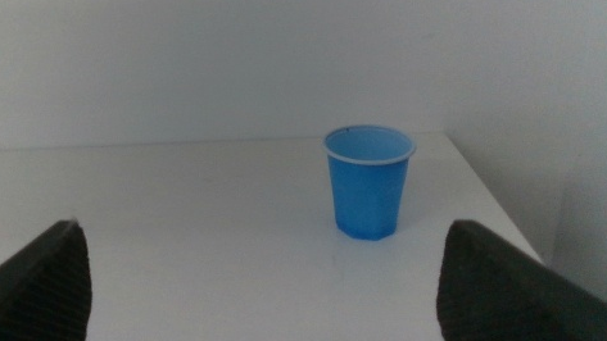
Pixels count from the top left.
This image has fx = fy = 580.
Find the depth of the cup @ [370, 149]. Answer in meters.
Close to 0.478 m.
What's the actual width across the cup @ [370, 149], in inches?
I'd say 2.1 in.
